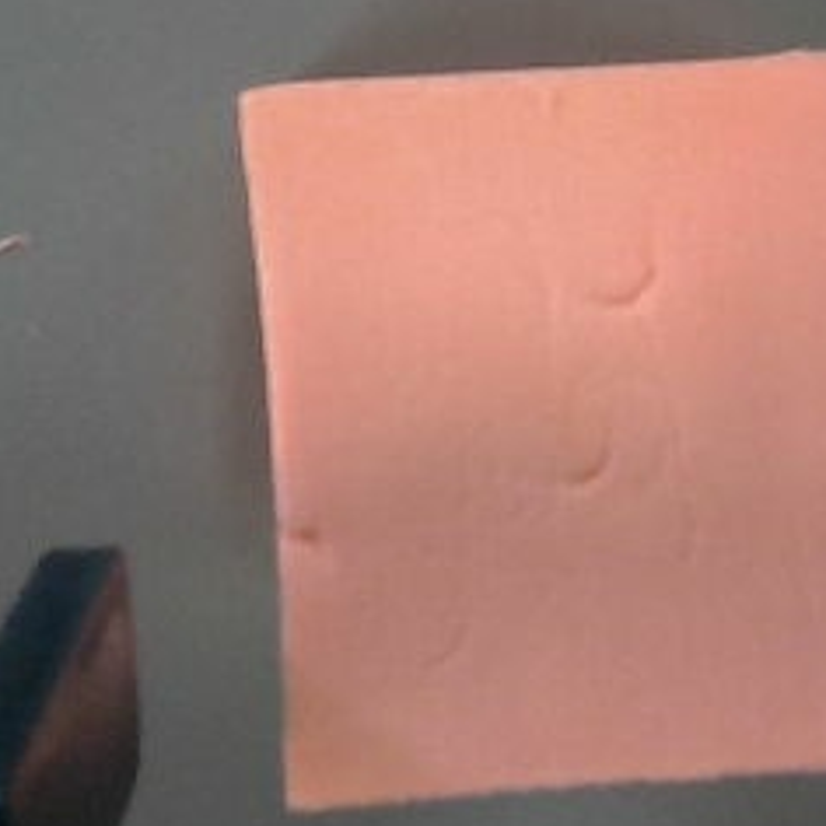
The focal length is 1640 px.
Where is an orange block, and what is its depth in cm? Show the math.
Pixel: (586, 309)
Edge pixels: (572, 71), (621, 777)
Size in the image = sqrt((621 - 572)^2 + (777 - 71)^2) = 708 px
Actual size ≈ 6.2 cm
Distance from the camera = focal length * actual size / size in the image = 1640 * 6.2 / 708 = 14.4 cm
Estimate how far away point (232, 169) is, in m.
0.201
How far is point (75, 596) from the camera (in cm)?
13.4
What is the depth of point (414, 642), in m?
0.142
